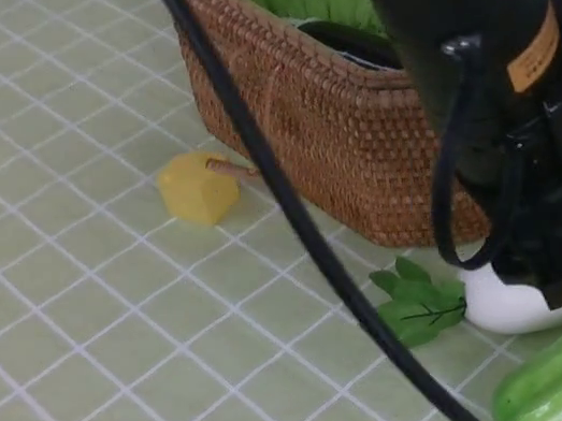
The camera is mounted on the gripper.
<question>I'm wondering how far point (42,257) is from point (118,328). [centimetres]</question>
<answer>9.3 centimetres.</answer>
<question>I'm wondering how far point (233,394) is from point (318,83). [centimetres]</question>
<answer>18.2 centimetres.</answer>
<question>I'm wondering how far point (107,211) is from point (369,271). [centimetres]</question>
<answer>19.7 centimetres.</answer>
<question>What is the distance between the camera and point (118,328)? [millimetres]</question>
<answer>608 millimetres.</answer>
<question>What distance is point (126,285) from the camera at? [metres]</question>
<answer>0.635 metres.</answer>
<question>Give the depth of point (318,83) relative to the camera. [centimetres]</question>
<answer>55.5 centimetres.</answer>
